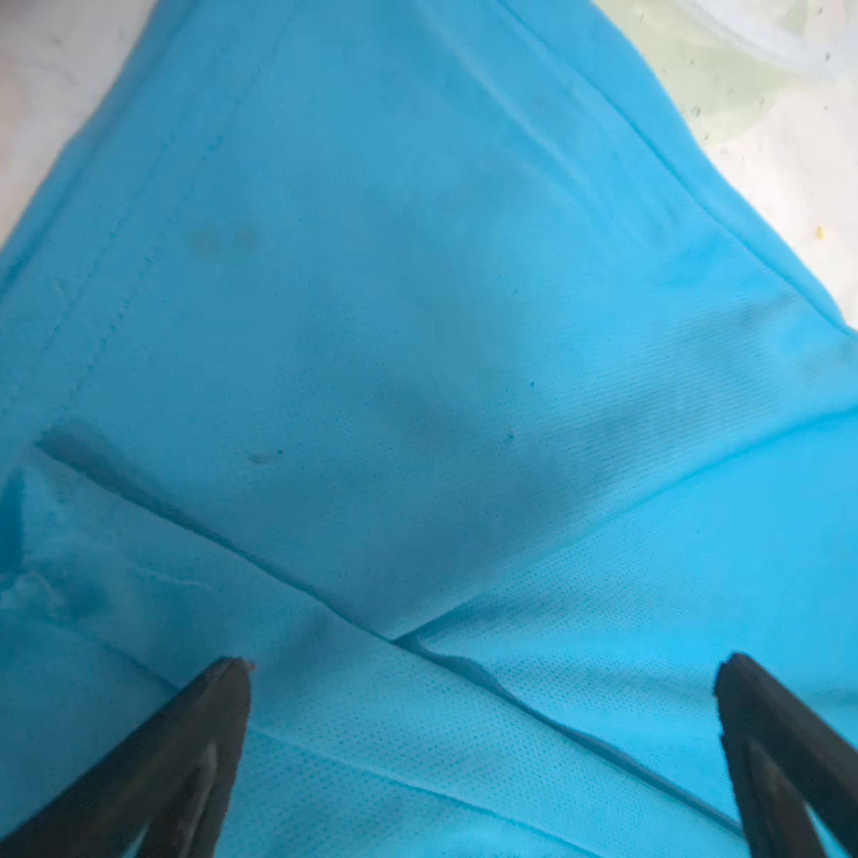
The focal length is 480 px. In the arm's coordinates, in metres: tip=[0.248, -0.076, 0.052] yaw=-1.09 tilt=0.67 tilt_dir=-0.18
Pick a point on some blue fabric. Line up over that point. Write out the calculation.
Blue fabric: at (390, 395)
Where the gripper would land: (415, 622)
Gap right in the image: about -0.008 m
Gap up in the image: about 0.057 m
Image right, in the arm's axes = (cos(yaw), sin(yaw)) = (cos(-1.09), sin(-1.09)) = (0.462, -0.887)
Image up, in the arm's axes = (-sin(yaw), cos(yaw)) = (0.887, 0.462)
Move = gap right * image right + gap up * image up = -0.008 * (0.462, -0.887) + 0.057 * (0.887, 0.462) = (0.047, 0.033) m
Target = tip + move = (0.248, -0.076) + (0.047, 0.033) = (0.295, -0.043) m
Distance to move = sqrt(0.047^2 + 0.033^2) = 0.057 m
Lined up before moving (within 0.02 m)? 0.057 >= 0.02, so no
